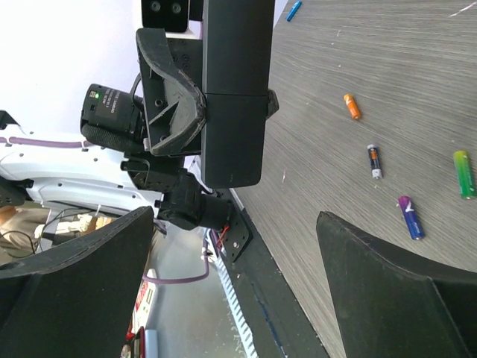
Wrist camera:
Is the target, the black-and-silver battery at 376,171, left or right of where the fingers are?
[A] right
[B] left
[A]

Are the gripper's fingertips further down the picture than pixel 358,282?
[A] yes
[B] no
[B]

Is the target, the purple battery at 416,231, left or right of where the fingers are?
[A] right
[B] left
[A]

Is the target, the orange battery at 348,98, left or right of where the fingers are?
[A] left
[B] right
[B]

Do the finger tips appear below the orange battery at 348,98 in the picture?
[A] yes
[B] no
[A]

